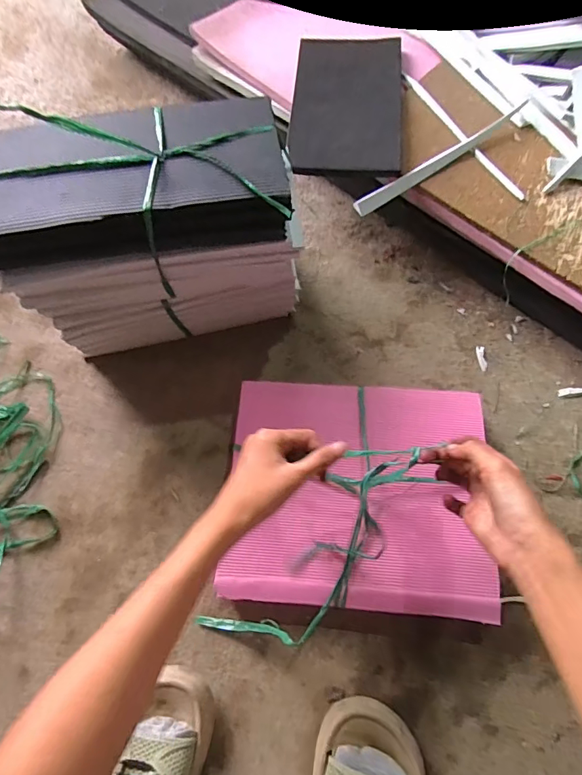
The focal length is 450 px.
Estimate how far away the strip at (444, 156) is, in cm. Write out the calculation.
Edge pixels: (353, 207), (525, 105)
Real size ≈ 26.4 cm
Apparent size = √((525 − 353)² + (207 − 105)²) = 200 px
Depth = focal length × real size ÷ apparent size = 450 × 26.4 ÷ 200 = 59.4 cm
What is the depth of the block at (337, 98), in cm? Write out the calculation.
Edge pixels: (344, 40), (344, 175)
Real size ≈ 19.2 cm
Apparent size = 175 − 40 = 135 px
Depth = focal length × real size ÷ apparent size = 450 × 19.2 ÷ 135 = 64.0 cm
